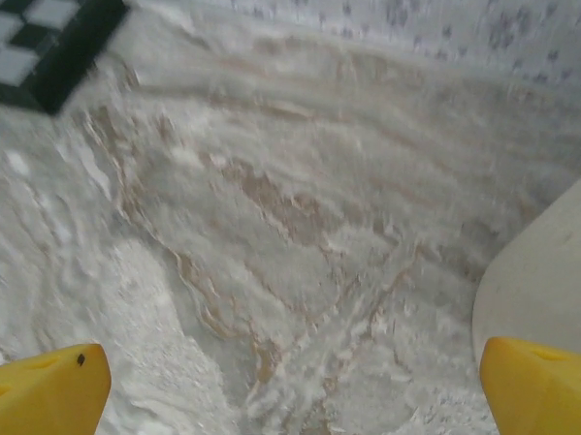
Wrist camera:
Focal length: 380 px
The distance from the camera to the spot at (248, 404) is 27 cm.
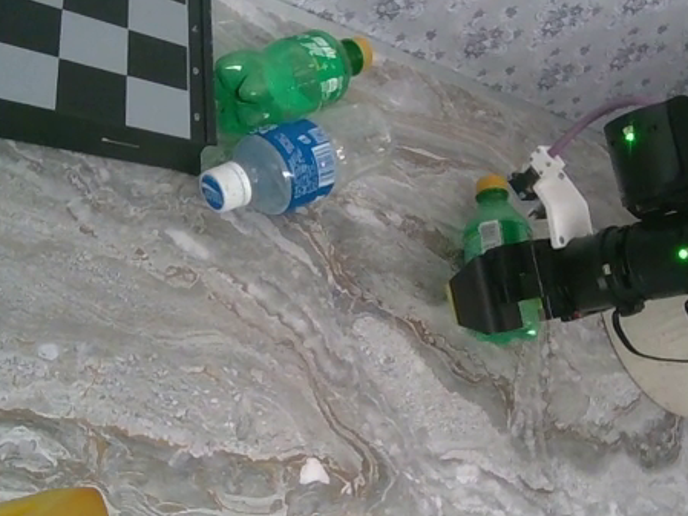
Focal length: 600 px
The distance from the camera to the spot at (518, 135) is 69 cm.
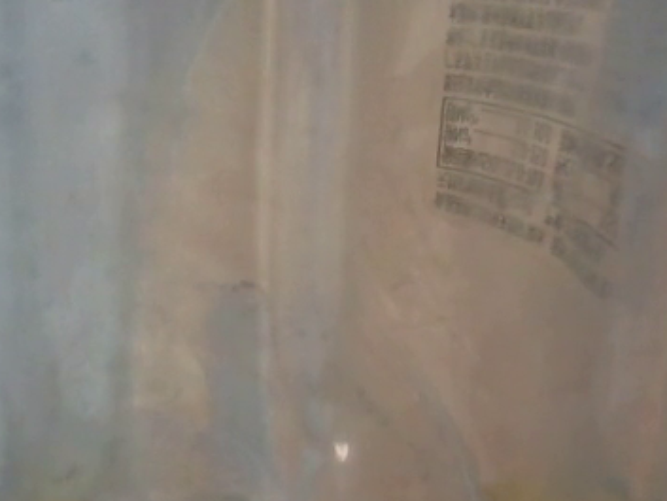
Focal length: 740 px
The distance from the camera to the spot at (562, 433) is 34 cm.
